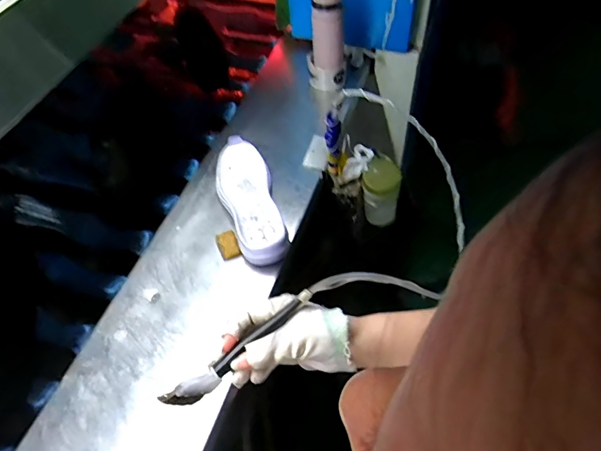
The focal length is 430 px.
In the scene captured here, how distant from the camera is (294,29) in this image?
41.62 inches

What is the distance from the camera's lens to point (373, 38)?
1043 mm

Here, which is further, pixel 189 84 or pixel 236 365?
pixel 189 84

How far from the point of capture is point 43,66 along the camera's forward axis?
0.753 m

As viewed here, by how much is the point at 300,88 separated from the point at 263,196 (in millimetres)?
484

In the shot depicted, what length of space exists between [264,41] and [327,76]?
0.387 metres

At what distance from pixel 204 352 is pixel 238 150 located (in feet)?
1.231

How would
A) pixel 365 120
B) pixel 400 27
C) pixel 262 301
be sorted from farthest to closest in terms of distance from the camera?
pixel 365 120
pixel 400 27
pixel 262 301

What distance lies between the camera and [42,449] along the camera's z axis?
580 millimetres

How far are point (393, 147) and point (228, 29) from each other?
2.012 feet

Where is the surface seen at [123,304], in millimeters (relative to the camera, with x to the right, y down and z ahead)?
(-281, 126, 694)

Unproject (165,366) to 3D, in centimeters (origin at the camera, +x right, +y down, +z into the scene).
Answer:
(-19.4, 20.3, 63.1)

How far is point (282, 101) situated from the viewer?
115.4 cm

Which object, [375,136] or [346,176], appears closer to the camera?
[346,176]

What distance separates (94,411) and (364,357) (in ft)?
1.359

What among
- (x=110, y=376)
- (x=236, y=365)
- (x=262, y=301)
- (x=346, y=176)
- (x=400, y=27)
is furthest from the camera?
(x=400, y=27)

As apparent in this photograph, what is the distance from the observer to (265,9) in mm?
1294

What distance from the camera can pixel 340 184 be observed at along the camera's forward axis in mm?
857

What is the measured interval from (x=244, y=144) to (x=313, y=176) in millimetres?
147

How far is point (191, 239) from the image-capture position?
2.422ft

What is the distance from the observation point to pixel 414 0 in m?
0.922

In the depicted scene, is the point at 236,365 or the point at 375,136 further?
the point at 375,136

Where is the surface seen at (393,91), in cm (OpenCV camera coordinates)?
(25.1, -36.3, 115.4)
